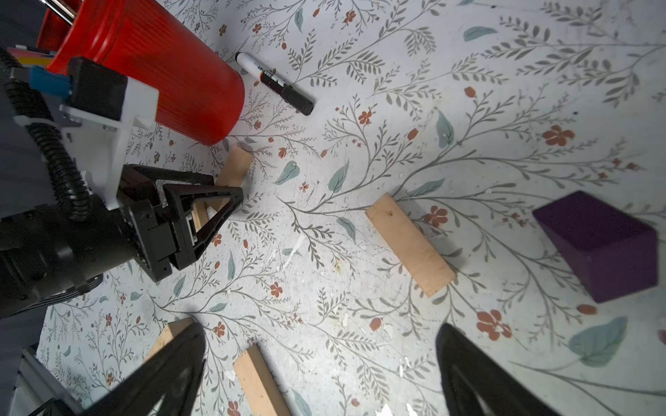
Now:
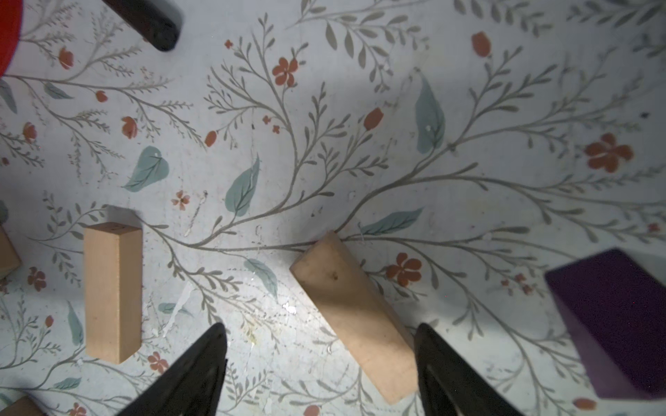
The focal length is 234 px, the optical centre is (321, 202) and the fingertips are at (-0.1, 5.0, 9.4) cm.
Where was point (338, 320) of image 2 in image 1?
[392, 242]
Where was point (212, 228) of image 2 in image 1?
[319, 201]
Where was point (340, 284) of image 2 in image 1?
[394, 218]
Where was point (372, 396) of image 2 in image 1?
[419, 308]
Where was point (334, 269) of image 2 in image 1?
[390, 209]
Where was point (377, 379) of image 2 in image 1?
[419, 279]
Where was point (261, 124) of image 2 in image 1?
[351, 144]
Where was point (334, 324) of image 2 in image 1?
[391, 245]
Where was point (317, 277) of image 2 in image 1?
[380, 215]
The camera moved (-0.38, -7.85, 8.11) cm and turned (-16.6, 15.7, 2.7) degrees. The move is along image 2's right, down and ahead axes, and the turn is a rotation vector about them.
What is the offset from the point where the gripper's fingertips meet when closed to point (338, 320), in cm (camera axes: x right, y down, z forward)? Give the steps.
In image 1: (392, 242)
Lens distortion: small
With the camera's turn undone = (392, 242) rotated by (16.6, -15.7, -2.7) degrees = (325, 171)
Disparity in y = 171 - 320 = -149 px
Pixels from centre = 171 - 202 = -31 px
Depth = (focal length * move down - pixels from centre * move ahead) / disparity = (234 * (-7.85) - (-31) * 8.11) / (-149) = (-1836.9 - (-251.41)) / (-149) = -1585.49 / (-149) = 10.6 cm
Right of the camera ≈ 0.8 cm
Down from the camera ≈ 5.0 cm
Offset = (right, down, depth) - fingertips = (0.8, 5.0, 10.6) - (-0.1, 5.0, 9.4) = (0.9, 0.0, 1.2) cm
Between the fingers? maybe
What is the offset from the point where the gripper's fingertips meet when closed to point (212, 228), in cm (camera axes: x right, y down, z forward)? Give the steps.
In image 1: (319, 201)
Lens distortion: small
With the camera's turn undone = (319, 201) rotated by (16.6, -15.7, -2.7) degrees = (249, 131)
Disparity in y = 131 - 228 = -97 px
Pixels from centre = 131 - 202 = -71 px
Depth = (focal length * move down - pixels from centre * move ahead) / disparity = (234 * (-7.85) - (-71) * 8.11) / (-97) = (-1836.9 - (-575.81)) / (-97) = -1261.09 / (-97) = 13.0 cm
Right of the camera ≈ -6.1 cm
Down from the camera ≈ 1.3 cm
Offset = (right, down, depth) - fingertips = (-6.1, 1.3, 13.0) - (-0.1, 5.0, 9.4) = (-6.0, -3.7, 3.6) cm
Between the fingers? no
